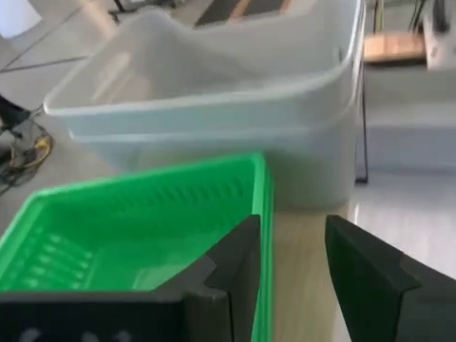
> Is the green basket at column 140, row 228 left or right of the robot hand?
left
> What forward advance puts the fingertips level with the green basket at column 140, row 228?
9.5cm
